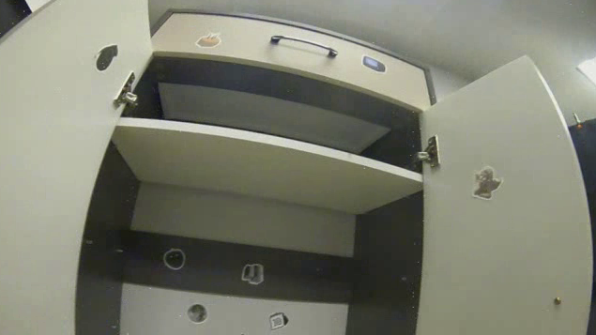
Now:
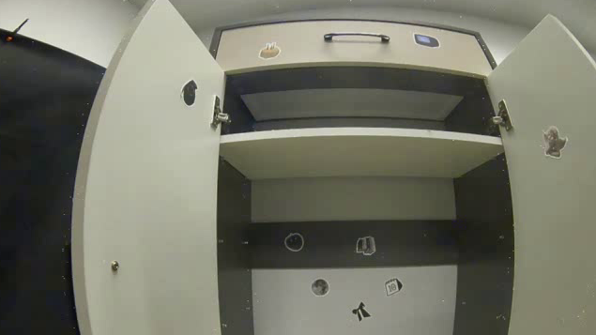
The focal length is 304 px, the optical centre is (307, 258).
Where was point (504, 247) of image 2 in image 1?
[408, 287]
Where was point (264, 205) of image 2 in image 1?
[148, 213]
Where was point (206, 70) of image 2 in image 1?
[135, 44]
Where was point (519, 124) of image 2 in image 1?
[447, 162]
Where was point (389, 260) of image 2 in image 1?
[277, 292]
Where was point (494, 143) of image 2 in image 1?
[414, 178]
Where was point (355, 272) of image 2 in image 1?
[238, 301]
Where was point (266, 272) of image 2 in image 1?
[138, 289]
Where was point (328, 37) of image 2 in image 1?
[275, 39]
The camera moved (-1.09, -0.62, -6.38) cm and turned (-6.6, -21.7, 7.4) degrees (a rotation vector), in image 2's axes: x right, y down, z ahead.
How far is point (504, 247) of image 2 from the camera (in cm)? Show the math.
In image 1: (408, 287)
Lens distortion: too large to triangulate
Depth ≈ 42.6 cm
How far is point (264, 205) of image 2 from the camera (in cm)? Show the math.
In image 1: (148, 213)
Lens distortion: too large to triangulate
Depth ≈ 64.8 cm
